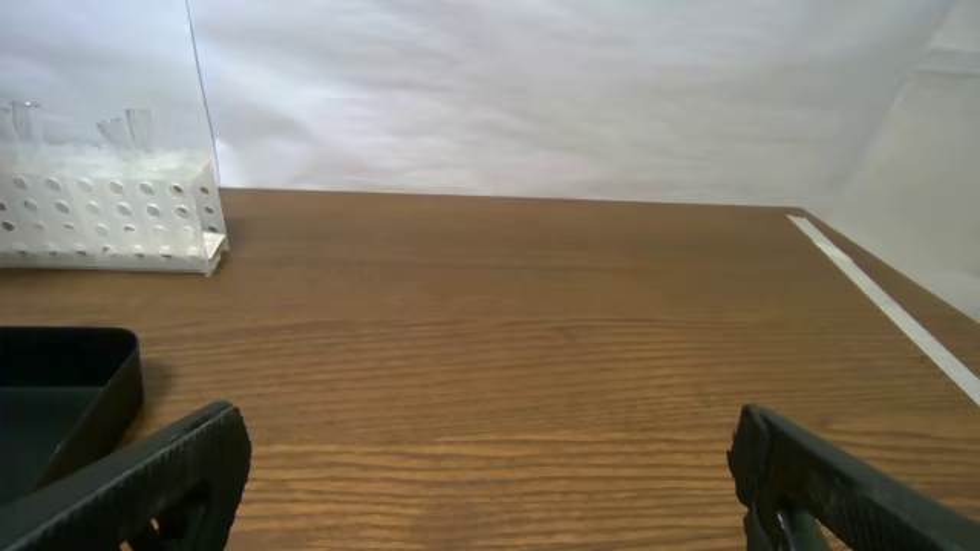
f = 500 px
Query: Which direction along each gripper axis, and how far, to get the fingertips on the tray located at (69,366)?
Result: Left by 260 millimetres, then down by 118 millimetres, then forward by 166 millimetres.
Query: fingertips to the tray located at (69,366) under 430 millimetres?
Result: Yes.
